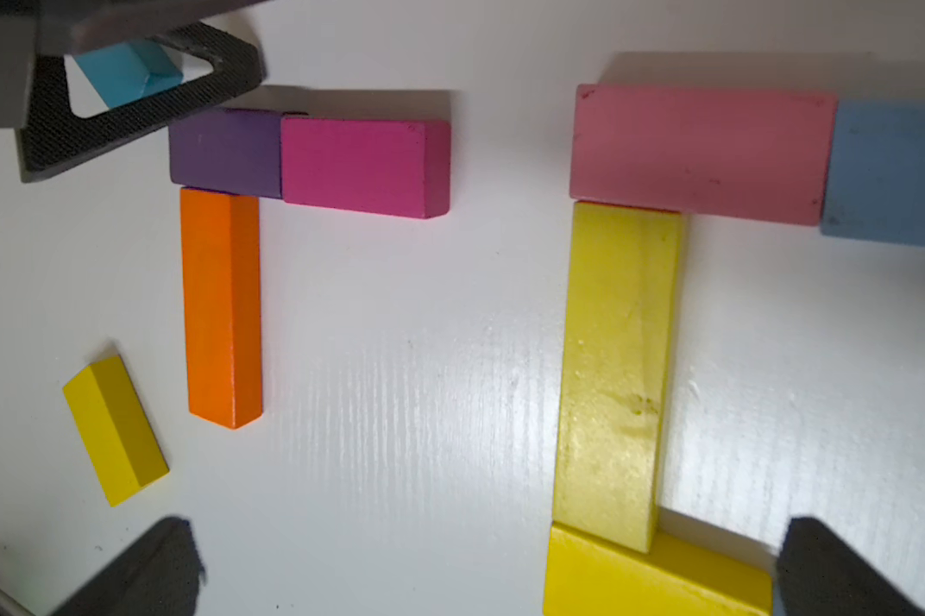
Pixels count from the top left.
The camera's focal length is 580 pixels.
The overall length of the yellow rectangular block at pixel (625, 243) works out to 88 millimetres.
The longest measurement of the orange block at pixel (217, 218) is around 85 millimetres.
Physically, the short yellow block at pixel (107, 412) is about 57 millimetres in length.
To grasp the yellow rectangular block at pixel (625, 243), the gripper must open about 28 millimetres.
